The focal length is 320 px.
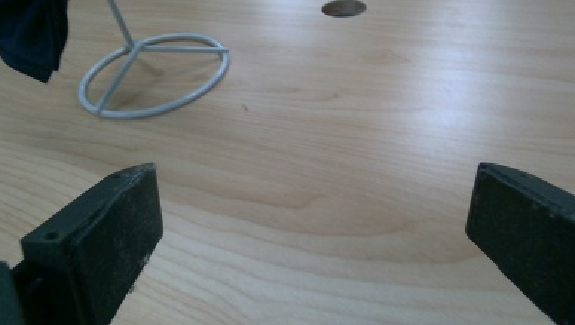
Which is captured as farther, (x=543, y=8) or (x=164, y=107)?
(x=543, y=8)

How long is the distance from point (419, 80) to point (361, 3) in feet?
0.529

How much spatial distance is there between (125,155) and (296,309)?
6.28 inches

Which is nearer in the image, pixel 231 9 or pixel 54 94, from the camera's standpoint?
pixel 54 94

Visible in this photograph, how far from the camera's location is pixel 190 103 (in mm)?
261

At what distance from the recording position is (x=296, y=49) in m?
0.304

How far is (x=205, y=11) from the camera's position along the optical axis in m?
0.391

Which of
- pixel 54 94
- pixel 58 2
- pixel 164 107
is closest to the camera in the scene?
pixel 58 2

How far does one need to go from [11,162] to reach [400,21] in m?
0.357

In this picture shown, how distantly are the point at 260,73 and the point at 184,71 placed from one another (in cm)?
7.2

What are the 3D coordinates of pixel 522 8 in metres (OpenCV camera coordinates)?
(0.235, -0.155, 0.318)

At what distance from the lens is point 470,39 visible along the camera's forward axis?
288 millimetres

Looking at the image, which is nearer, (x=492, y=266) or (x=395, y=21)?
(x=492, y=266)

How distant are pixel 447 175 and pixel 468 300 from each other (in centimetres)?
7.2

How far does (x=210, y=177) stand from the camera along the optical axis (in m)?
0.204

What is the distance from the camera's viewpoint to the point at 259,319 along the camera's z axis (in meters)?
0.144

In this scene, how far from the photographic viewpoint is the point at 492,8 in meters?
0.325

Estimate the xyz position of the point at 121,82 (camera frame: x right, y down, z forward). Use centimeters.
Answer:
(-15.3, -7.4, 29.4)

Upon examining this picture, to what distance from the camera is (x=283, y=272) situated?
0.158 m

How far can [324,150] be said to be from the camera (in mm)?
210

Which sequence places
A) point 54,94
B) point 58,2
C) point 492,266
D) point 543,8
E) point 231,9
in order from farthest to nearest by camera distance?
point 231,9 > point 543,8 > point 54,94 > point 58,2 > point 492,266

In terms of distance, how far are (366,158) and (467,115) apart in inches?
3.24

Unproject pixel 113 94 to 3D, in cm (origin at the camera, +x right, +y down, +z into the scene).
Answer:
(-15.3, -6.0, 28.2)
